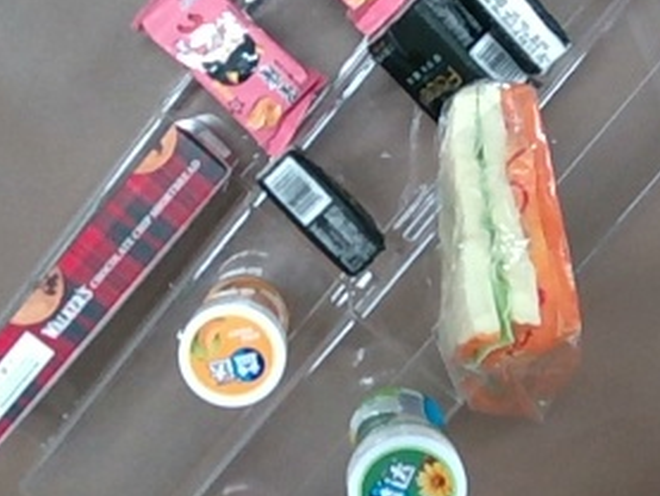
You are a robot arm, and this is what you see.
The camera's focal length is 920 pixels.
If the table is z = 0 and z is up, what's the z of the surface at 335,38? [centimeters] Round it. It's 0 cm up.
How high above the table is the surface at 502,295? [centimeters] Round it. Its height is 25 cm.
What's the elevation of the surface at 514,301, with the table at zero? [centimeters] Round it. It's 25 cm up.
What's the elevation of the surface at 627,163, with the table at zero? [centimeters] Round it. It's 0 cm up.
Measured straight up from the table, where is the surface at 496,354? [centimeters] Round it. Its height is 25 cm.
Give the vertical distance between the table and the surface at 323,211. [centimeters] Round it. Its height is 14 cm.
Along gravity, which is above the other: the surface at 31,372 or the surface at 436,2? It's the surface at 436,2.
